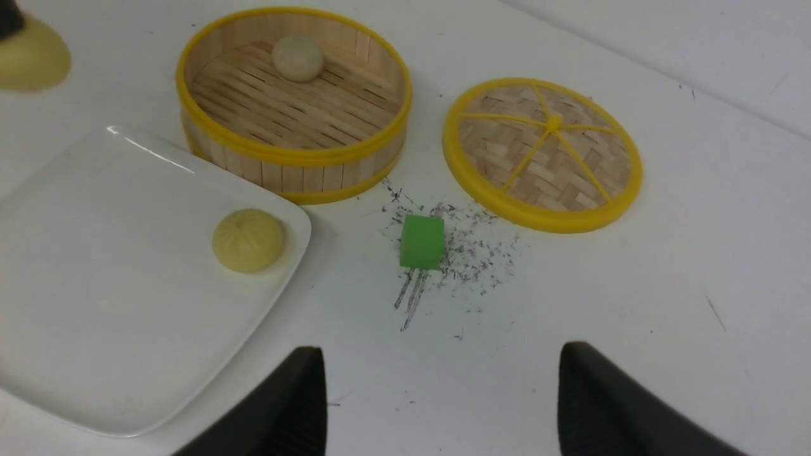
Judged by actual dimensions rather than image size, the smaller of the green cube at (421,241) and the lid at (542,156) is the green cube.
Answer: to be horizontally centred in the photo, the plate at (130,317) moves right.
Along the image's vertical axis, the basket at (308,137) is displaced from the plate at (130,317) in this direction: up.
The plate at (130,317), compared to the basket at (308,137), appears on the left side in the image.
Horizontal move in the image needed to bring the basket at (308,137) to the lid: right.
